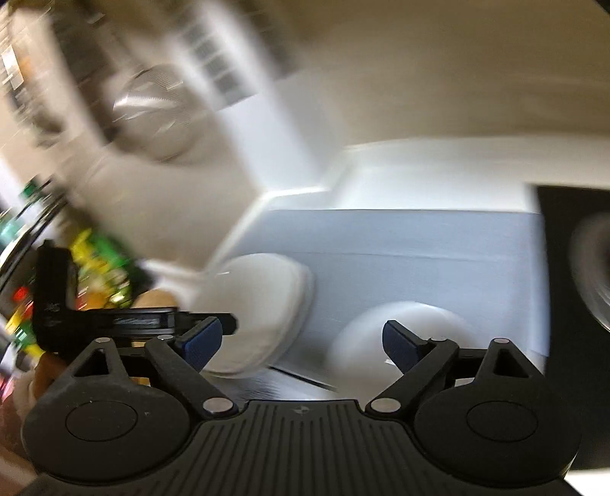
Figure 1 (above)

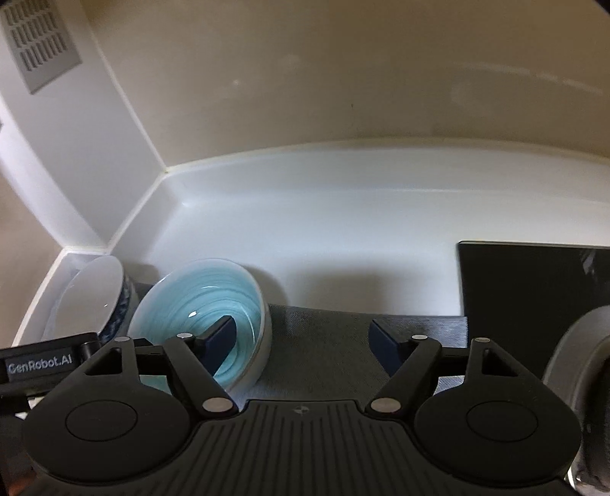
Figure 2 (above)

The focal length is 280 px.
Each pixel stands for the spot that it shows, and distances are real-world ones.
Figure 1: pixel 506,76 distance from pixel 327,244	0.456m
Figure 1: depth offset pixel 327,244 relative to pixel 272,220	-0.096m
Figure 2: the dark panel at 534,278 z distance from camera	0.188m
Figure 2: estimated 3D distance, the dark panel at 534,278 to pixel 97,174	0.469m
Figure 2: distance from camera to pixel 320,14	0.184m
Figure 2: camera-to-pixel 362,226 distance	0.282m
